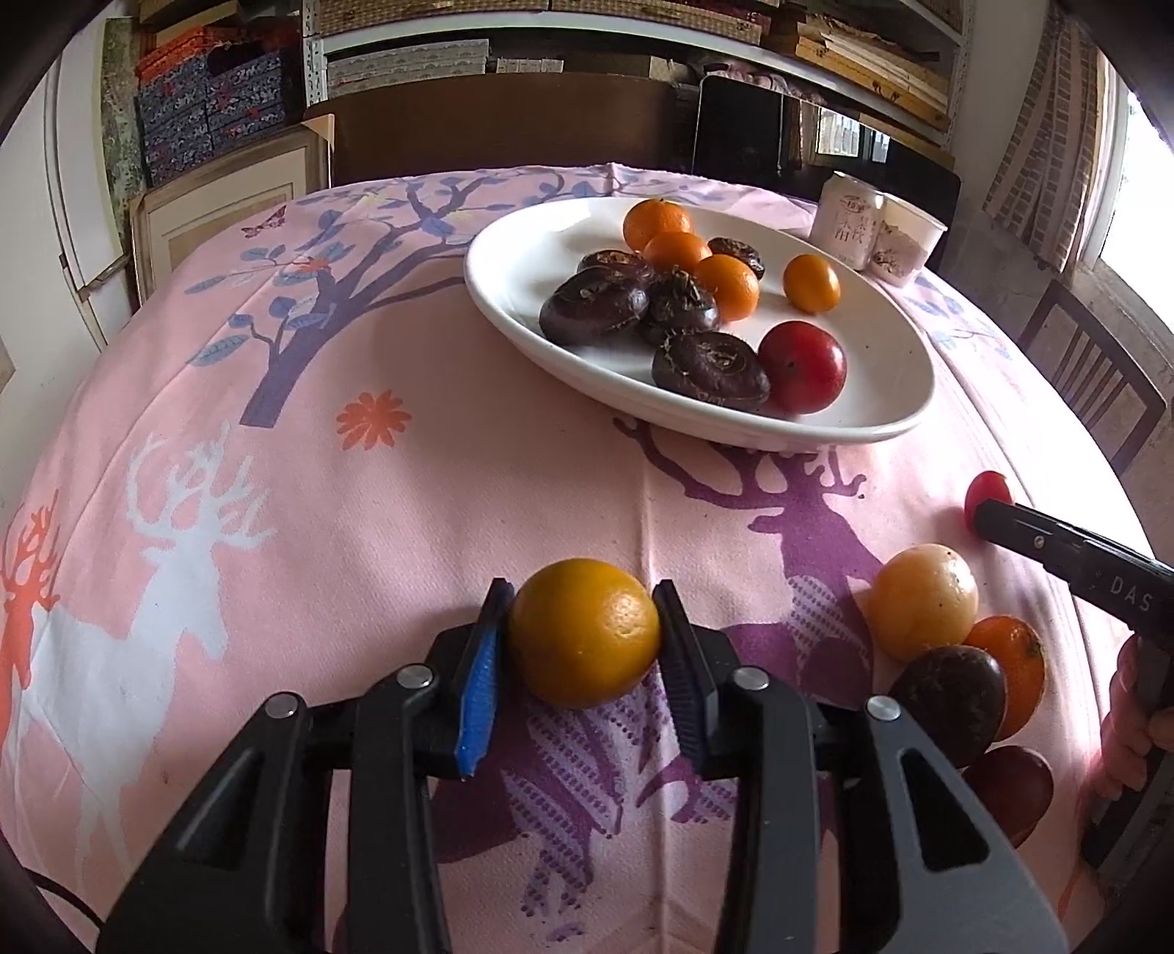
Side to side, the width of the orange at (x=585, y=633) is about 3.4 centimeters.
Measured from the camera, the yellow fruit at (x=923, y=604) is 10.5 centimeters away.
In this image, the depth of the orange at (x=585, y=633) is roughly 9.0 centimeters.
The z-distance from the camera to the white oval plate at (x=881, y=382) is 20.0 centimeters.
